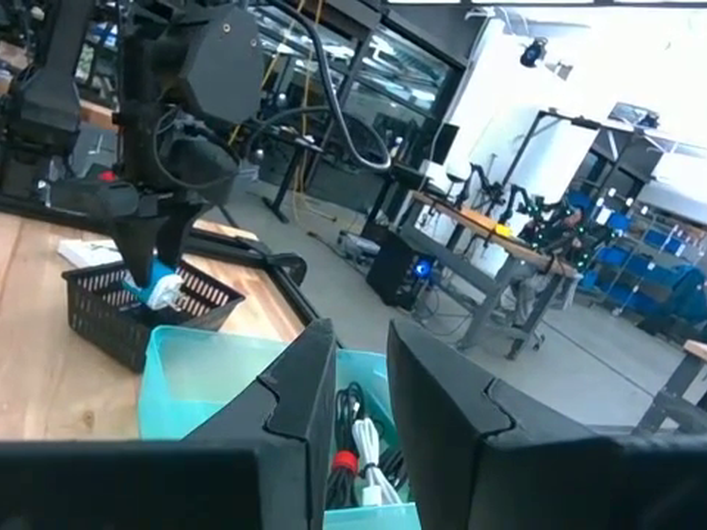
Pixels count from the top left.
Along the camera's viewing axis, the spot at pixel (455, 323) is 3.768 m out.
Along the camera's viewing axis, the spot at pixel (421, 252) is 3.591 m out.
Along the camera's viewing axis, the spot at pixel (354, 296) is 3.432 m out.
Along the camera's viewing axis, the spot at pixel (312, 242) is 4.203 m out.
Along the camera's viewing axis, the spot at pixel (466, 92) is 5.537 m out.
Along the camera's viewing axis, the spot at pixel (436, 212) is 3.787 m out.
